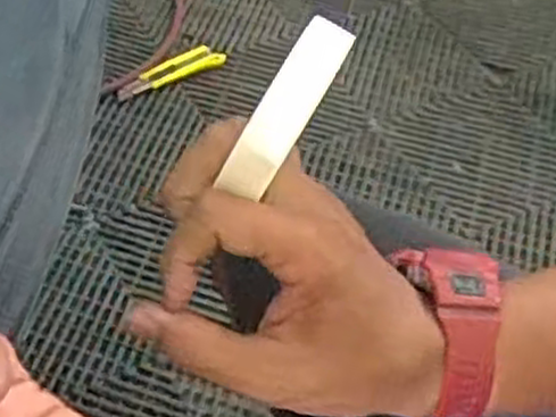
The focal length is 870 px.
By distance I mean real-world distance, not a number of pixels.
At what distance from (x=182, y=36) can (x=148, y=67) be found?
0.301ft

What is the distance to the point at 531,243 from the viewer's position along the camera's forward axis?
107.6 cm

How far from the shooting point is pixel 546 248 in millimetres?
1074

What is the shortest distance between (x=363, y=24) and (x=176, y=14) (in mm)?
271

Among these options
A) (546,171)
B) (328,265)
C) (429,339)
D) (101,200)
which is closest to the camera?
(328,265)

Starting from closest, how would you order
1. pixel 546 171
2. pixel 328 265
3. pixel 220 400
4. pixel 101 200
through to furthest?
pixel 328 265
pixel 220 400
pixel 101 200
pixel 546 171

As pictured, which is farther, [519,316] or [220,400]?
[220,400]

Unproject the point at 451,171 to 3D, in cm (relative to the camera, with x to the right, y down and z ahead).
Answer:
(21.8, -4.9, 115.1)

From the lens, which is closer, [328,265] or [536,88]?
[328,265]

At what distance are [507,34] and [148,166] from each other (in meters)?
0.569

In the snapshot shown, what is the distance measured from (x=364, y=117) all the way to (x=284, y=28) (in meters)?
0.208

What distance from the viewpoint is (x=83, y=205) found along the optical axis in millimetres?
1024

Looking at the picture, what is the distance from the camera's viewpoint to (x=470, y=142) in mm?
1183

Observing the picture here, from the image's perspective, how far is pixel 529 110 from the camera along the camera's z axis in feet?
4.005

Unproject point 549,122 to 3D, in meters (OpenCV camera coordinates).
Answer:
(0.356, -0.116, 1.213)

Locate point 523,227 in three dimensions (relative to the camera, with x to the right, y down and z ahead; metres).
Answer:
(0.286, 0.022, 1.081)

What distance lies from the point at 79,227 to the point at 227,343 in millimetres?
689

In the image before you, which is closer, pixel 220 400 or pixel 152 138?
pixel 220 400

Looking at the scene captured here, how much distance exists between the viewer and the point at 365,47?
1.234 meters

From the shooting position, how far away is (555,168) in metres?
1.171

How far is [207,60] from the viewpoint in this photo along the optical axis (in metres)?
1.204

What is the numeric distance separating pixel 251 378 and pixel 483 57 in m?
1.006

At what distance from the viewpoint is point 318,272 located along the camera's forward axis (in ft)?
1.110
